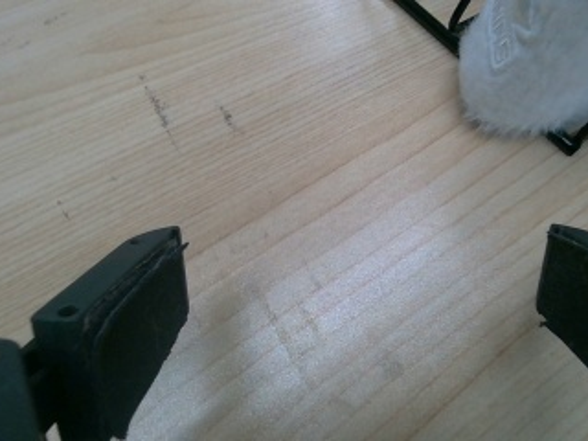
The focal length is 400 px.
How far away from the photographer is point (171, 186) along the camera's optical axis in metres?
0.143

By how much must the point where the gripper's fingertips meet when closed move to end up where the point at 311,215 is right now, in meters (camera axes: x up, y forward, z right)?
(0.009, 0.021, -0.011)

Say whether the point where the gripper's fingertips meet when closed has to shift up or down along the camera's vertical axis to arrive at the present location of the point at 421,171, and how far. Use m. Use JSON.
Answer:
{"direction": "up", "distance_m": 0.024}

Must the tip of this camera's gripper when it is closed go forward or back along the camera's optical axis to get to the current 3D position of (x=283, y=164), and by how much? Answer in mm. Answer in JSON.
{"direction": "forward", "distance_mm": 30}

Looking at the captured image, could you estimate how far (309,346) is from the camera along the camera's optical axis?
117 mm

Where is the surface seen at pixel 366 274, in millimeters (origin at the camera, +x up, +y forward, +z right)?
(-17, 124, 23)

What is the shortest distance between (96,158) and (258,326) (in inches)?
3.44

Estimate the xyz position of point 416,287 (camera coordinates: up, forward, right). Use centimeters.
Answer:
(-2.1, 12.0, 3.8)

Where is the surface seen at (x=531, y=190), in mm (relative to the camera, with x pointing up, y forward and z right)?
(10, 129, 80)

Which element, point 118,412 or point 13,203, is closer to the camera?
point 118,412

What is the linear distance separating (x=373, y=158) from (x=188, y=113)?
0.073 metres

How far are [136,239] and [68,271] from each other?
63 mm

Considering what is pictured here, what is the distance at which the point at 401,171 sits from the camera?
5.40 inches

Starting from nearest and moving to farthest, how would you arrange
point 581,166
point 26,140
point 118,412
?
point 118,412 → point 581,166 → point 26,140

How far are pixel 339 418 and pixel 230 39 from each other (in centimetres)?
14.8

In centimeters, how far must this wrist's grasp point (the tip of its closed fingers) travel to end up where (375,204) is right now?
2.6

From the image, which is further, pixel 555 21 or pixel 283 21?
pixel 283 21

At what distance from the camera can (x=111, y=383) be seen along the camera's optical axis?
66 millimetres

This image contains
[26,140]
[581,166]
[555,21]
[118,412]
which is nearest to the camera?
[118,412]

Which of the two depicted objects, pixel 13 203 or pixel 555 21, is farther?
pixel 13 203

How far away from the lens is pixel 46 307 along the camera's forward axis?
0.208ft

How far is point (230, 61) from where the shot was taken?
0.164 m

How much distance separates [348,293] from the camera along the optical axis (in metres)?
0.122

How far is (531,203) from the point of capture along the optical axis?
0.416ft

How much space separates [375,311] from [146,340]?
0.222 feet

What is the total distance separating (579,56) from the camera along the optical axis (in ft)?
0.344
